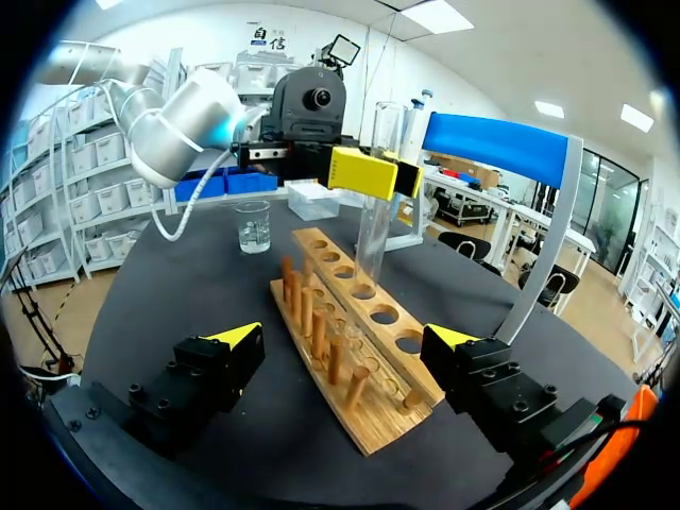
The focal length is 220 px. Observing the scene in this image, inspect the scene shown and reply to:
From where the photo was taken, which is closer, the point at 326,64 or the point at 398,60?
the point at 326,64

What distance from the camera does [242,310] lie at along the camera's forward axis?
0.26m

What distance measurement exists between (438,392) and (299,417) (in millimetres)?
121

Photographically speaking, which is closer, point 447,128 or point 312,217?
point 447,128

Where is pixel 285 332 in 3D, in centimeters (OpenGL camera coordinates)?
(-6.7, -9.5, -23.5)

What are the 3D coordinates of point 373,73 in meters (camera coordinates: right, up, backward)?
(0.355, 2.130, -2.125)

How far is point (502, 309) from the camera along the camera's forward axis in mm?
283

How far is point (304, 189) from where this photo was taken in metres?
0.55

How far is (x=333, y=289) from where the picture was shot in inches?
7.38

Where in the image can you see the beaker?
[253,225]

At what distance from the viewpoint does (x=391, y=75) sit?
2245 millimetres

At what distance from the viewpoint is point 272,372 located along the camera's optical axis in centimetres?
18.5

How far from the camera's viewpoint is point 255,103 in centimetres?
156.7

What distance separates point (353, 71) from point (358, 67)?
4.10 inches

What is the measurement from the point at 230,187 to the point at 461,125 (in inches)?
64.61

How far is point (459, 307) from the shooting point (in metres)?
0.29

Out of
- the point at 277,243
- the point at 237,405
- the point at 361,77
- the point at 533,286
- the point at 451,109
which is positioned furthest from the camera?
the point at 451,109

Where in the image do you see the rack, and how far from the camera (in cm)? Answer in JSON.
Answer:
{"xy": [320, 256], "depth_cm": 22.5}

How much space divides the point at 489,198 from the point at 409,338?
1.68m
